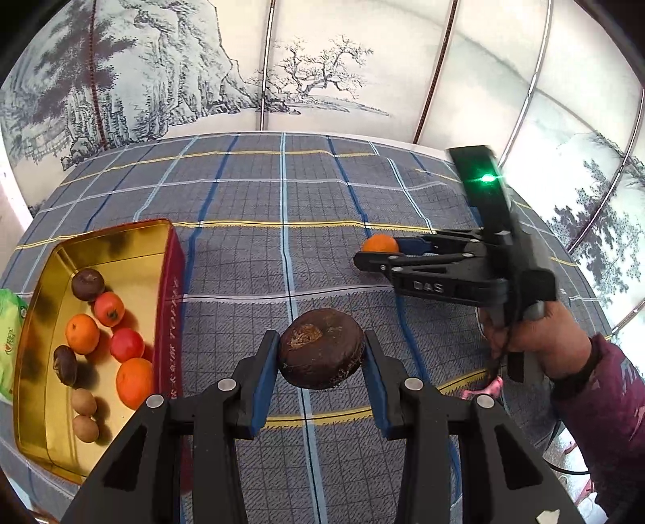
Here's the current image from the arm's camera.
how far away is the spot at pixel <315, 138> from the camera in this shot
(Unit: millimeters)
About 491 millimeters from the camera.
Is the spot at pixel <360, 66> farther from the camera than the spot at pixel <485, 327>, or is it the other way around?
The farther one is the spot at pixel <360, 66>.
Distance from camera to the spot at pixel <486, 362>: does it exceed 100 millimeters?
yes
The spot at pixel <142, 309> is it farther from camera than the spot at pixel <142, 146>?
no
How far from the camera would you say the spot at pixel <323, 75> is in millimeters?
Around 511 millimeters.
